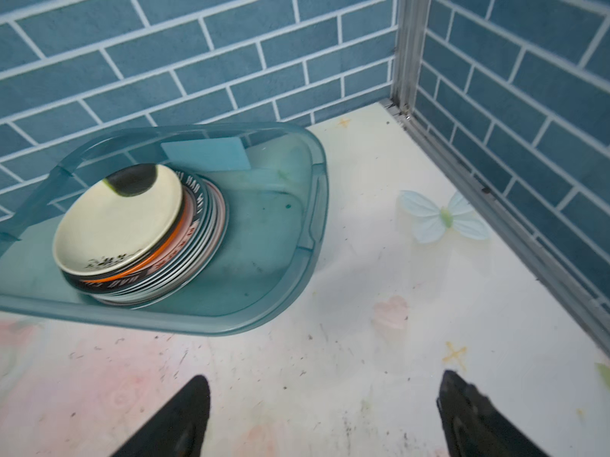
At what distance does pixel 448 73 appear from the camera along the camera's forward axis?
39.6cm

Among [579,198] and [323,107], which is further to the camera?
[323,107]

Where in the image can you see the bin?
(264, 245)

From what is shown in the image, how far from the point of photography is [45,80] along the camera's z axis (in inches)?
13.79

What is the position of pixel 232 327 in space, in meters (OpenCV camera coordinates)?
(-0.056, 0.073, 0.201)

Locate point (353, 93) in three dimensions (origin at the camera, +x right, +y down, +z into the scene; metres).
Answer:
(0.093, -0.238, 0.490)

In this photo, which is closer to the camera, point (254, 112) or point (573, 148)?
point (573, 148)

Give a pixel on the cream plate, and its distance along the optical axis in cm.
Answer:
[118, 222], 34.6 cm

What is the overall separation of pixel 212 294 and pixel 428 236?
273 mm

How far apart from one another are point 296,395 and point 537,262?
0.331 m

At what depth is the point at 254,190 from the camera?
1.315 feet

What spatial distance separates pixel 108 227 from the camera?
34.3 centimetres

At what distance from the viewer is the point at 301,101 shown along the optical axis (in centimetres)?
46.9

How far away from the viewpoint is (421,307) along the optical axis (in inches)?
10.50

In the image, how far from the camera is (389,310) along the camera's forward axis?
271mm

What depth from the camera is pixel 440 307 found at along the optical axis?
264 millimetres

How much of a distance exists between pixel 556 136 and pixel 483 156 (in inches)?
4.07

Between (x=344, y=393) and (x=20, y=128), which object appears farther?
(x=20, y=128)

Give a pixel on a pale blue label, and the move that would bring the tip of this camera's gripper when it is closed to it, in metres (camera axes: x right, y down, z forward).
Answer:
[204, 154], offset (-0.149, -0.154, 0.294)

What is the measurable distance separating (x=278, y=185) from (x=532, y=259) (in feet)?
1.163

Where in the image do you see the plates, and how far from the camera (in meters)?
(184, 260), 0.304 meters
